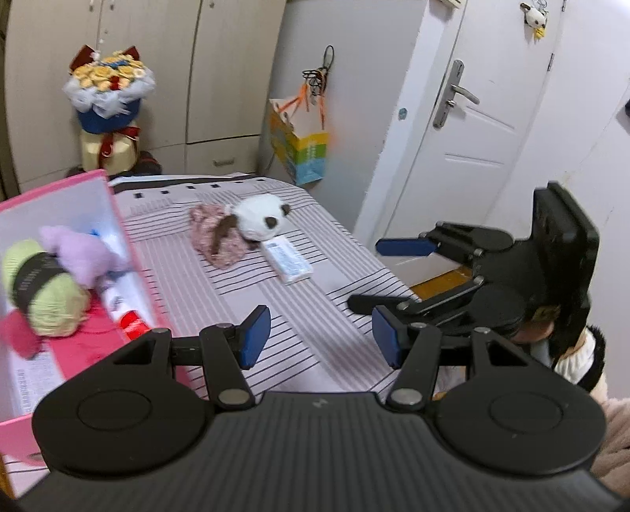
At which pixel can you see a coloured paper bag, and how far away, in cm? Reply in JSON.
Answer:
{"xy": [301, 146], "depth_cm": 82.5}

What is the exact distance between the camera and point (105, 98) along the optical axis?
0.511 metres

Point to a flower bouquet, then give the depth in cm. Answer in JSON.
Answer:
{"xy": [108, 99], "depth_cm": 51.7}

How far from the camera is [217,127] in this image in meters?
1.070

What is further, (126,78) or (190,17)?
(190,17)

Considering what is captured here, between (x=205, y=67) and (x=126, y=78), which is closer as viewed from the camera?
(x=126, y=78)

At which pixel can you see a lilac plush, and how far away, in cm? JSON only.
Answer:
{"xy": [85, 252], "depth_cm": 23.0}

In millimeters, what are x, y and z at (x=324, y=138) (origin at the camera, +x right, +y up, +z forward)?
(19, 313, 846)

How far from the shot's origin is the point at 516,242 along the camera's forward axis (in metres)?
0.222

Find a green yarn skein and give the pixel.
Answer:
(41, 292)

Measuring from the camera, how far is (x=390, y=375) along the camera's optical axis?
310 millimetres

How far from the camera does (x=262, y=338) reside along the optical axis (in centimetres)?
12.5

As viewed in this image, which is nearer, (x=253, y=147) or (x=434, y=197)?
(x=434, y=197)

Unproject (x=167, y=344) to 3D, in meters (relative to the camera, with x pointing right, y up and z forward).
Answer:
(-0.049, -0.033, 0.083)

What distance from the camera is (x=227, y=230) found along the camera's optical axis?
380 mm

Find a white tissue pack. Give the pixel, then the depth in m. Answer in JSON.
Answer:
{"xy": [288, 260], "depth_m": 0.402}

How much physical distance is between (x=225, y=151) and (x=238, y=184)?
2.234 feet

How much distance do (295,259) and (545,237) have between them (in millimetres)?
311

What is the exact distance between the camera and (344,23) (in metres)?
0.730

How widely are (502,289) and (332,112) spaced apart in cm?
82.0

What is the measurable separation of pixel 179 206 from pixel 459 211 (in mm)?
1137

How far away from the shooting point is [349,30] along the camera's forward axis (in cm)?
72.2

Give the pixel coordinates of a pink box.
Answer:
(136, 284)
